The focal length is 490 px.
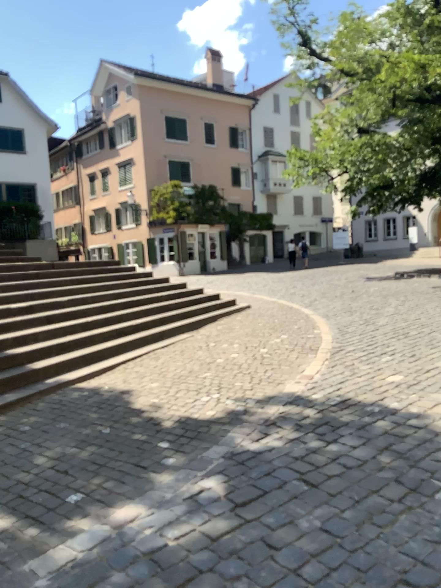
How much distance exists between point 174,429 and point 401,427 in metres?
1.81

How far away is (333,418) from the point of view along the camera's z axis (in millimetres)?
4070

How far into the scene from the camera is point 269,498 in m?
2.85

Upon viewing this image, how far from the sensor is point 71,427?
412 cm

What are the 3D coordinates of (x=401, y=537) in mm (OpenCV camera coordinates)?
(889, 1207, 2393)

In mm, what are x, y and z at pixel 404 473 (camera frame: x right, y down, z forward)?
(1144, 1132, 3043)

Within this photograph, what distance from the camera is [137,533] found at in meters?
2.61

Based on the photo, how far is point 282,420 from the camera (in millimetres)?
4094

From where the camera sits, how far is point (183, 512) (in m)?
2.77

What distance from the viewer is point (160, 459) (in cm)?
350

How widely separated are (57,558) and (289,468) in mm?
1506

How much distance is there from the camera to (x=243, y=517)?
2.67 metres

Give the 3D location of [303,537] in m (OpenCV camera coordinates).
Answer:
(0.41, 1.24, 2.45)

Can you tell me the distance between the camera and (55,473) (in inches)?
131
